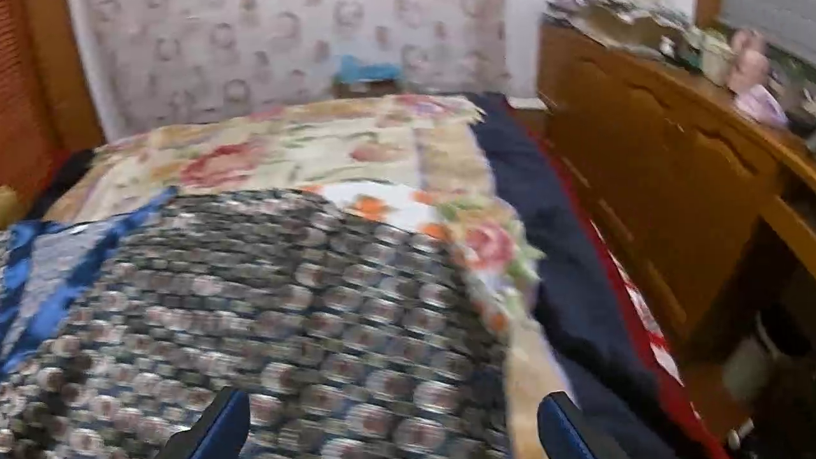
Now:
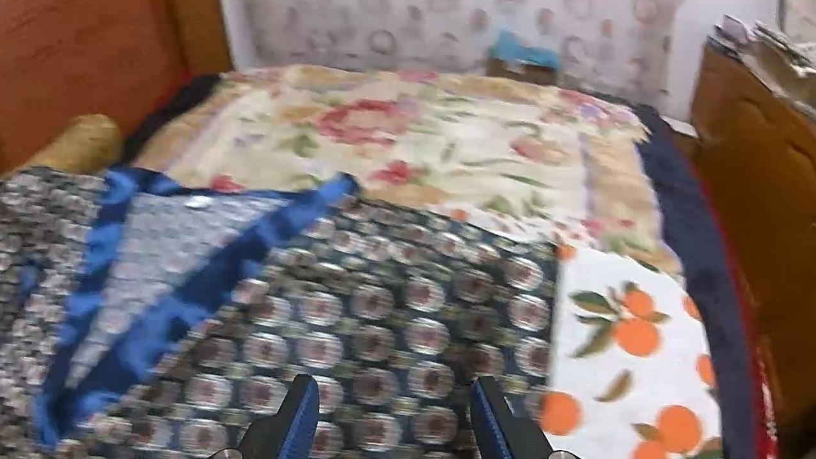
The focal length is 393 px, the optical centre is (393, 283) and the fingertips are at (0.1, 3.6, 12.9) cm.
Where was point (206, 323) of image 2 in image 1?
[85, 292]
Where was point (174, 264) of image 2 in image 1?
[65, 265]
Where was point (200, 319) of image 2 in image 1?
[82, 291]
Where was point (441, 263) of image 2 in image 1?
[227, 219]
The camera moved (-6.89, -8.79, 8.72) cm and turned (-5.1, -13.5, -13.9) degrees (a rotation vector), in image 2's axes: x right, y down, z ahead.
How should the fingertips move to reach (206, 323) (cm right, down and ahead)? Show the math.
Match in image 1: (85, 292)
Lens distortion: too large to triangulate
Depth: about 19.2 cm
Right of the camera: about -10.0 cm
Down from the camera: about 2.1 cm
From the fingertips = (right, down, depth) - fingertips = (-10.0, 2.1, 19.2) - (0.1, 3.6, 12.9) = (-10.1, -1.5, 6.3) cm
Between the fingers? no
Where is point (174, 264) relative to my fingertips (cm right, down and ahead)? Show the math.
Match in image 1: (65, 265)
Lens distortion: too large to triangulate
Depth: about 22.5 cm
Right of the camera: about -14.1 cm
Down from the camera: about -1.2 cm
From the fingertips = (right, down, depth) - fingertips = (-14.1, -1.2, 22.5) - (0.1, 3.6, 12.9) = (-14.2, -4.8, 9.6) cm
Between the fingers? no
